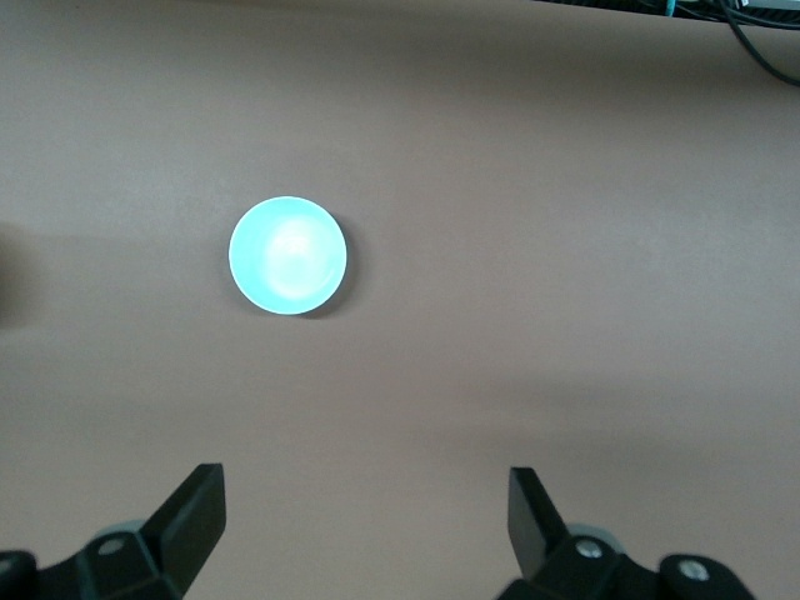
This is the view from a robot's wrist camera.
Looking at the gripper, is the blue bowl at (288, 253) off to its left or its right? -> left
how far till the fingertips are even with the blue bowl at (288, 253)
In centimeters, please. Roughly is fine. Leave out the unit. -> 38
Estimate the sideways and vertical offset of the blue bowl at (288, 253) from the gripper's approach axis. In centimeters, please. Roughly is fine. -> 11 to the left, 7 up
